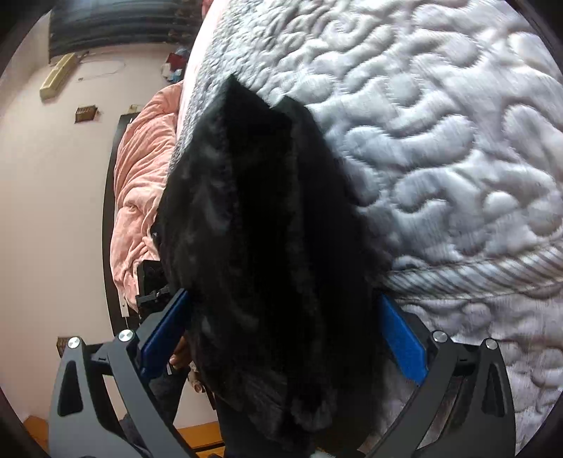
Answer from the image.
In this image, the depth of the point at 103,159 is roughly 132.2 centimetres.
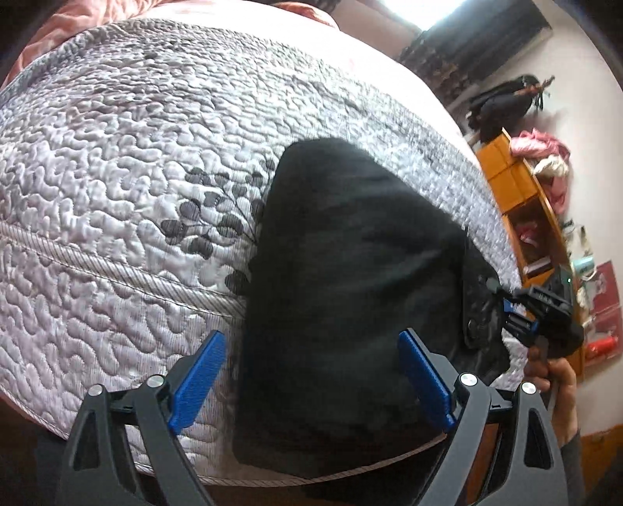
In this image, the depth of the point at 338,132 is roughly 31.1 centimetres.
